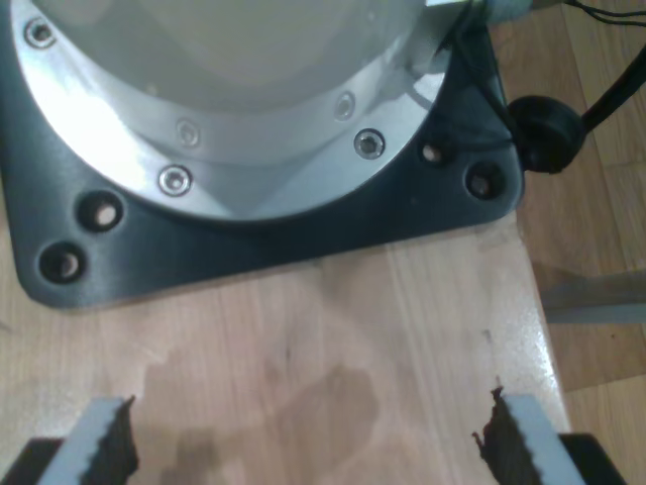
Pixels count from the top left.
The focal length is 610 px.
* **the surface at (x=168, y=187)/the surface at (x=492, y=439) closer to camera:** the surface at (x=492, y=439)
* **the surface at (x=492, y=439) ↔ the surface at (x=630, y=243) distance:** 100.0 centimetres
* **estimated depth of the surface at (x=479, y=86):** 17.5 centimetres
